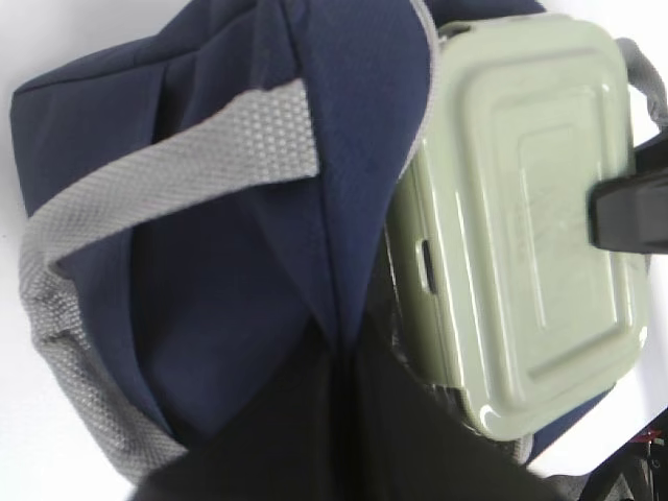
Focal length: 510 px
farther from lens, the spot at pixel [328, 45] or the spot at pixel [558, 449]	The spot at pixel [558, 449].
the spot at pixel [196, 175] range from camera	10.3 cm.
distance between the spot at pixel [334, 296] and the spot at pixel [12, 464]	26.9 cm.
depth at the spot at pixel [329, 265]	10.2 cm.
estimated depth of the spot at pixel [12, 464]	27.6 cm.
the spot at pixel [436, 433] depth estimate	7.1 cm.
